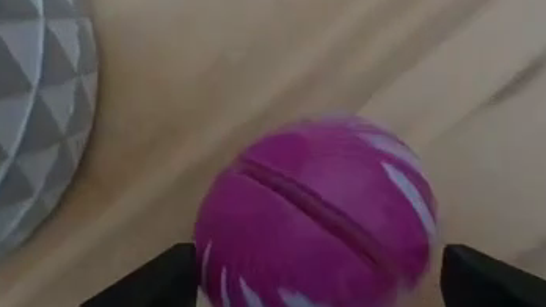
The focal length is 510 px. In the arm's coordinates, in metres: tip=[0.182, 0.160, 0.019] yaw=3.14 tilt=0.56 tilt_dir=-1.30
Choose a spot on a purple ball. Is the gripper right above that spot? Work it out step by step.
Purple ball: at (314, 227)
Where the gripper would land: (321, 271)
Error right in the image ≈ 0.000 m
Error up in the image ≈ 0.008 m
Image right, in the arm's axes = (cos(yaw), sin(yaw)) = (cos(3.14), sin(3.14)) = (-1.000, 0.002)
Image up, in the arm's axes = (-sin(yaw), cos(yaw)) = (-0.002, -1.000)
Move = error right × image right + error up × image up = 0.000 × (-1.000, 0.002) + 0.008 × (-0.002, -1.000) = (0.000, -0.008) m
New position = tip + move = (0.182, 0.160) + (0.000, -0.008) = (0.182, 0.152) m
Length of the move = √(0.000² + (-0.008)²) = 0.008 m
Lined up (within 0.02 m)? 0.008 < 0.02, so yes
